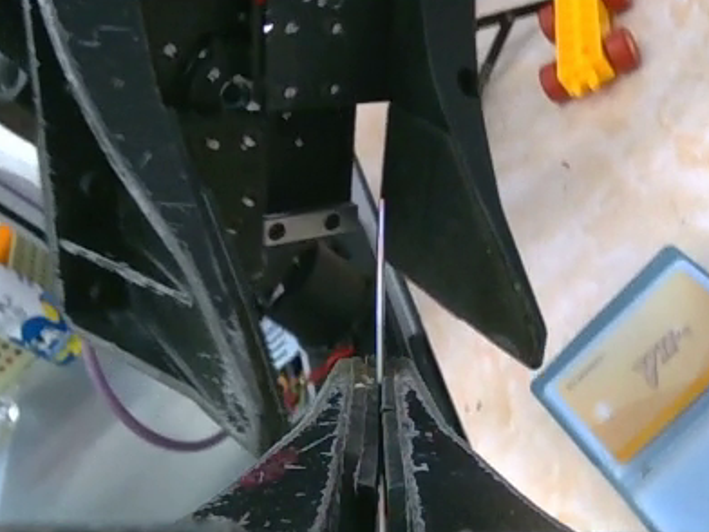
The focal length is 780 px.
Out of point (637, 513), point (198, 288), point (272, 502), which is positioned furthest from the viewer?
point (637, 513)

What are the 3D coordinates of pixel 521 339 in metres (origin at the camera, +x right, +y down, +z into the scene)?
(0.044, 0.019, 0.201)

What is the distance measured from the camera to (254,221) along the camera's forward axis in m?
0.230

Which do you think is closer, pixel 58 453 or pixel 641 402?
pixel 641 402

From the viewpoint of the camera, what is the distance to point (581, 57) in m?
0.498

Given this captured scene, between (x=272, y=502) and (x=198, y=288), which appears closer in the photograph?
(x=272, y=502)

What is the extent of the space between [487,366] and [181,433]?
279 millimetres

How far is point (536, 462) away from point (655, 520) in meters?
0.079

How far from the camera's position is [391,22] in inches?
8.95

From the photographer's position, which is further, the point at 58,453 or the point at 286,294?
the point at 58,453

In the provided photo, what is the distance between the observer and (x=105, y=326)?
7.92 inches

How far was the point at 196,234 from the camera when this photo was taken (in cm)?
16.3

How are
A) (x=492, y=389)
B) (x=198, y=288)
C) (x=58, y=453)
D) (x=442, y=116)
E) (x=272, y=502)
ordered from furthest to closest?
(x=58, y=453) → (x=492, y=389) → (x=442, y=116) → (x=198, y=288) → (x=272, y=502)

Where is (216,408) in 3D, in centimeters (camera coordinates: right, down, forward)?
(-2.9, 3.1, 17.0)

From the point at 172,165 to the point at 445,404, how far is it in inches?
12.60

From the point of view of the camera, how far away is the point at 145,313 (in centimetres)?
19.5

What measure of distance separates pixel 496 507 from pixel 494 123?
512 millimetres

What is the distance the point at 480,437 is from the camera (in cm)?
42.7

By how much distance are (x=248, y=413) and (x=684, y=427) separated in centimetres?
25.2

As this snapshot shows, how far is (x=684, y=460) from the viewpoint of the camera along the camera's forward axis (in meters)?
0.327

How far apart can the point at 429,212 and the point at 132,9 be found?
96 mm

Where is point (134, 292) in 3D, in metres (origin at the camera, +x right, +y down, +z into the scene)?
(-0.054, 0.007, 0.198)

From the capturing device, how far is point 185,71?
0.210 meters
